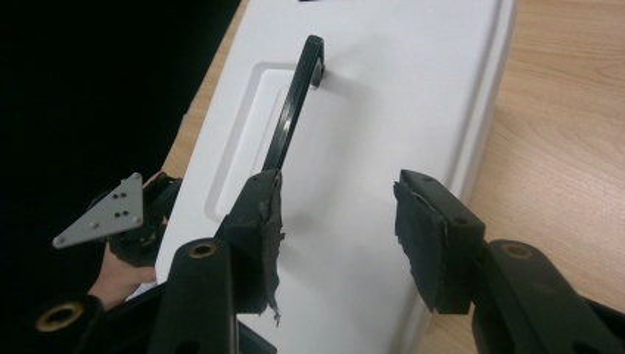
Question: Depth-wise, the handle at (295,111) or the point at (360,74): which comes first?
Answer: handle at (295,111)

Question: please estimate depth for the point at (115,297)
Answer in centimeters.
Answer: 36.7

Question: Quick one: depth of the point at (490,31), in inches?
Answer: 5.8

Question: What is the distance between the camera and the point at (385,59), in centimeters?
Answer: 17.1

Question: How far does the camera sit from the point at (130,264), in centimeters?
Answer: 34.5

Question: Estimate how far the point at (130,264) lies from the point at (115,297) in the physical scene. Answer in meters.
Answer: 0.058

